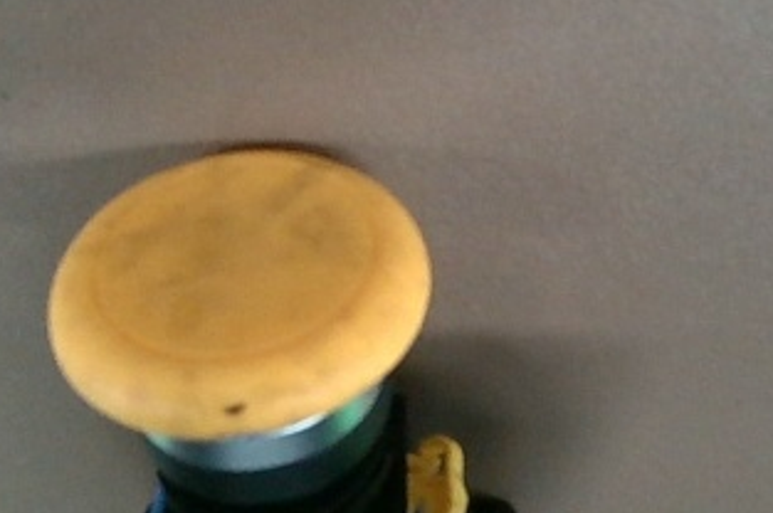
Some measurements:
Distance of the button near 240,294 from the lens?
9.1 cm.
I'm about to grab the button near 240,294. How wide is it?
3.7 cm.
